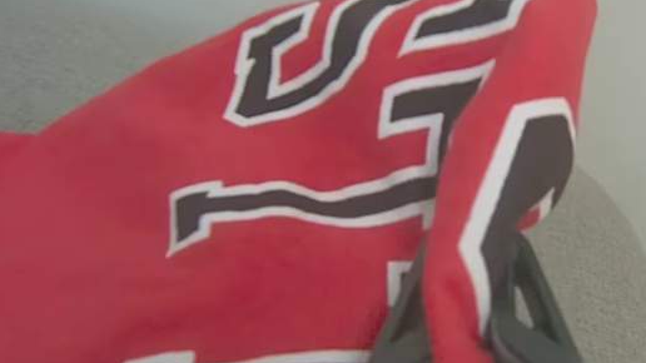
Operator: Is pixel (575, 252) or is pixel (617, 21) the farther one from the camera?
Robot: Pixel (617, 21).
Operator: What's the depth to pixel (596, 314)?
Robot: It's about 0.244 meters away.
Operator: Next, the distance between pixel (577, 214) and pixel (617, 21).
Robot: Roughly 0.142 meters in a straight line.
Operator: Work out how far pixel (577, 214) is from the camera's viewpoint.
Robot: 0.292 meters.
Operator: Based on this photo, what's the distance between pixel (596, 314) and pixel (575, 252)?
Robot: Looks like 0.035 meters.
